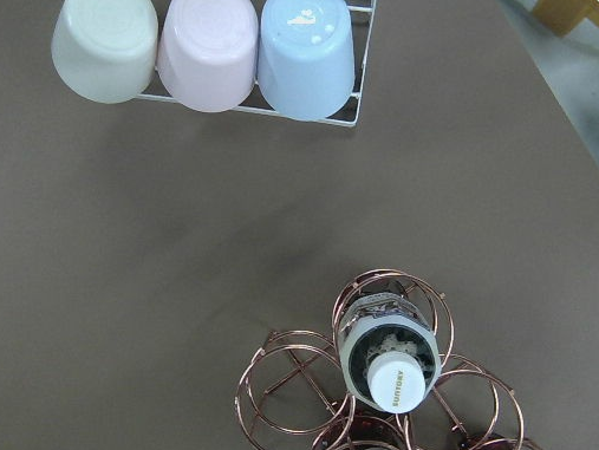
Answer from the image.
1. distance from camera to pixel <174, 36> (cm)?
34.8 centimeters
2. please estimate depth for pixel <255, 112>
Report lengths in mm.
513 millimeters
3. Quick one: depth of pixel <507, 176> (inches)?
19.9 inches
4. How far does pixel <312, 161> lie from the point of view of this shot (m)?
0.511 meters
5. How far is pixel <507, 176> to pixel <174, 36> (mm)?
320 millimeters
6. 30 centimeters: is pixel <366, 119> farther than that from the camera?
yep
